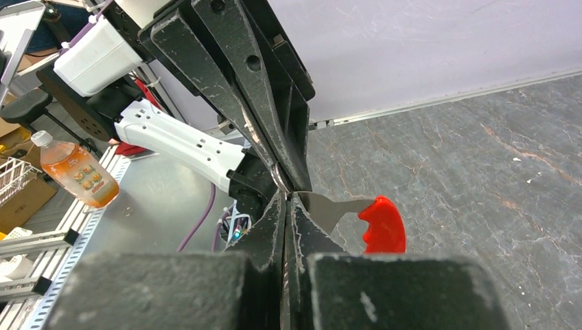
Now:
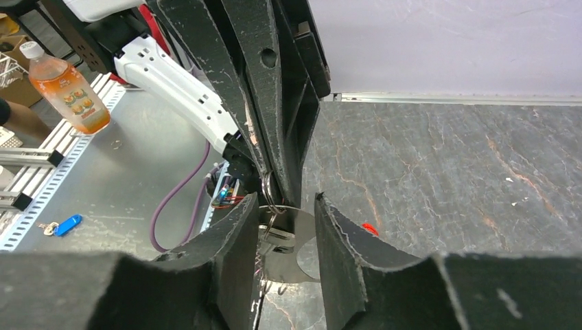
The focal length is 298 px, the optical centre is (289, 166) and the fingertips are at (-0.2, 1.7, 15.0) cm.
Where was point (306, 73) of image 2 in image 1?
[289, 78]
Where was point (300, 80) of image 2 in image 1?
[285, 85]
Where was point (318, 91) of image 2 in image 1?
[304, 93]
